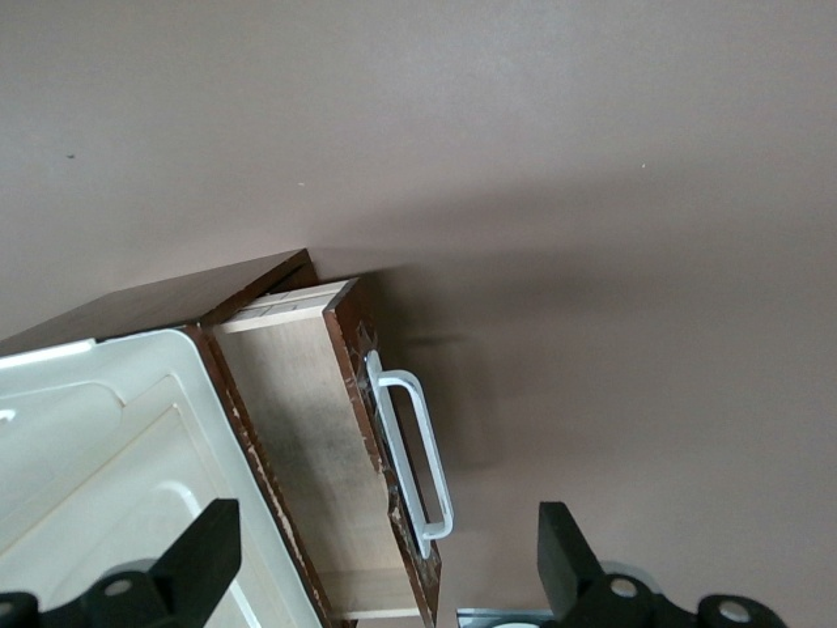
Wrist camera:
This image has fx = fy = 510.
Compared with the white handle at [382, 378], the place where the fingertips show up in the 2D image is lower.
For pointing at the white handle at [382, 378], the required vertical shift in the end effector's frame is down.
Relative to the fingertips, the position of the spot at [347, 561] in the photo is lower.
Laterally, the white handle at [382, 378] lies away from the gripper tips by 1.9 centimetres to the left.
